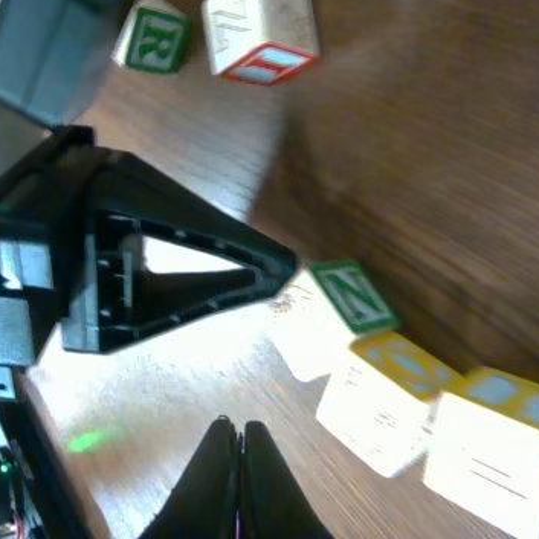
Give the along-axis distance from the fingertip plane to the blank-topped block seen at (377, 406).
Answer: 4.8 cm
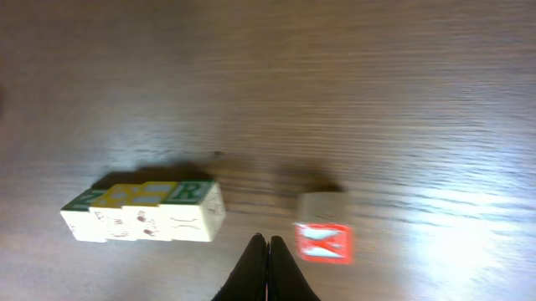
Give the along-axis distance from the fingertip plane to the red-bordered block.
Answer: 4.9 cm
